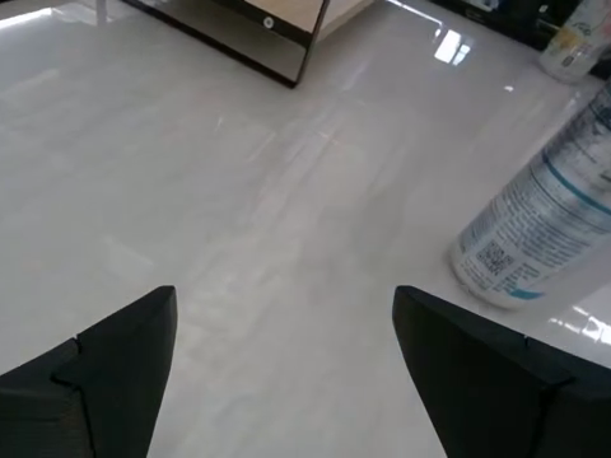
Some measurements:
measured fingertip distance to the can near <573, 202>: 15 cm
